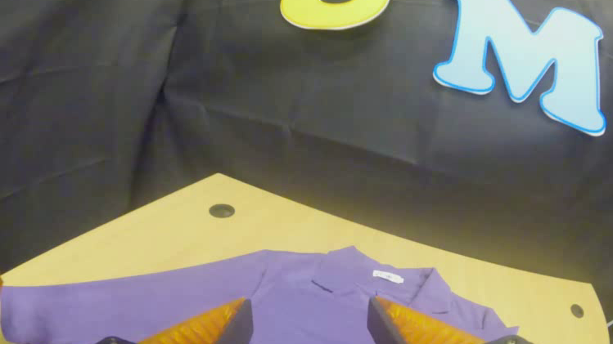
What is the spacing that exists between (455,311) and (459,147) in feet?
1.081

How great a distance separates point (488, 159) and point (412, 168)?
6.11 inches

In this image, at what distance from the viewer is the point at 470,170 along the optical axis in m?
0.430

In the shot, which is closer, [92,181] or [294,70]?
[294,70]

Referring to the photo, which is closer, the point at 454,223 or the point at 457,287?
the point at 457,287

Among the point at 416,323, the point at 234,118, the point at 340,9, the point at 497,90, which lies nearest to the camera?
the point at 416,323

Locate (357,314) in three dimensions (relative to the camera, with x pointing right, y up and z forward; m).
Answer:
(0.068, -0.218, 0.303)

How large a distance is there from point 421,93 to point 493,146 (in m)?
0.177

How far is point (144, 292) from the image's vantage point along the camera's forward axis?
11.11 inches

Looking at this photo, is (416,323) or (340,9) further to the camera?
(340,9)

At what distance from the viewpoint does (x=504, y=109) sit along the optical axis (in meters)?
0.364

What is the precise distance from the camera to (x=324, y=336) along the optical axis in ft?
0.866

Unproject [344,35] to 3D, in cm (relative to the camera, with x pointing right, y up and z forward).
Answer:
(7.5, 32.5, 47.9)

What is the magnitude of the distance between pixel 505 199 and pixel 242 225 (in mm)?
530

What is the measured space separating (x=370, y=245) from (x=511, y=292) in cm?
32.8

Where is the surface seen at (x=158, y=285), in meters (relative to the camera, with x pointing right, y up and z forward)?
(-0.216, -0.182, 0.302)

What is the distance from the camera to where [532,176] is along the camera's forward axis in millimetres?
365

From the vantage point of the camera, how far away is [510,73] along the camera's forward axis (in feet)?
1.099

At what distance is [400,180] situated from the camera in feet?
1.661

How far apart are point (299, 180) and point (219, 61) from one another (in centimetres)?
41.9

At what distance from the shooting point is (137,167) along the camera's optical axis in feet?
2.621

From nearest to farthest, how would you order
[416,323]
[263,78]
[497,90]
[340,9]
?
[416,323], [497,90], [340,9], [263,78]

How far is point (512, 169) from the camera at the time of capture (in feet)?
1.260
